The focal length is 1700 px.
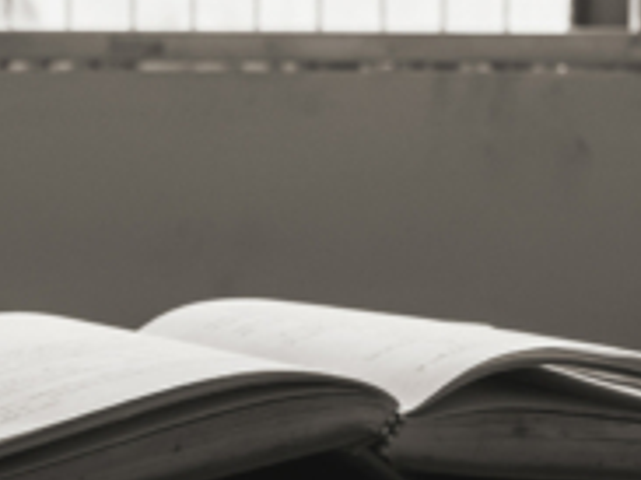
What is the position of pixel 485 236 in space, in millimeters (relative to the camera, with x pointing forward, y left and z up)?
(2202, -211, 5)

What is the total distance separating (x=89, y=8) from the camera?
238 cm

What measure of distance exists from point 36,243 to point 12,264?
0.04 metres

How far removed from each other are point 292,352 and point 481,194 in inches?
60.1

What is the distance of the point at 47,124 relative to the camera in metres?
2.20

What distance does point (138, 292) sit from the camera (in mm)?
2219

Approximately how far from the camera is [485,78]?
219 cm

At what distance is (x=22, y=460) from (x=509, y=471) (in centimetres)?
15

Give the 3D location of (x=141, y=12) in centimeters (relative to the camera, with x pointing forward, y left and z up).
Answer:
(239, 25, 32)

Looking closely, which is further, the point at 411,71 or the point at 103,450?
the point at 411,71

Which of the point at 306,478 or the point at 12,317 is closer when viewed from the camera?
the point at 306,478

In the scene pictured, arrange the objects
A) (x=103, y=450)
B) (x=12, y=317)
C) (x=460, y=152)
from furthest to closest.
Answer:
(x=460, y=152), (x=12, y=317), (x=103, y=450)

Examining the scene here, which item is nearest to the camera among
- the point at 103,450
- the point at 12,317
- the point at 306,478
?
the point at 103,450

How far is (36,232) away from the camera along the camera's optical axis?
222cm

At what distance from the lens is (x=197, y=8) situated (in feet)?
7.82

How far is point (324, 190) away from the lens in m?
2.20

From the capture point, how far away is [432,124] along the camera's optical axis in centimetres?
219

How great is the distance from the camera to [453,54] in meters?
2.27

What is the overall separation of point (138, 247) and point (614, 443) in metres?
1.70

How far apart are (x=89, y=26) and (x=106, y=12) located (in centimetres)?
3

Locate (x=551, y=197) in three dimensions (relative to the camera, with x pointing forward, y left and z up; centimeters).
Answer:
(219, -29, 5)

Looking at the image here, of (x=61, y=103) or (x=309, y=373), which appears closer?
(x=309, y=373)

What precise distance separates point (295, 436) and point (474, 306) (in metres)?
1.74
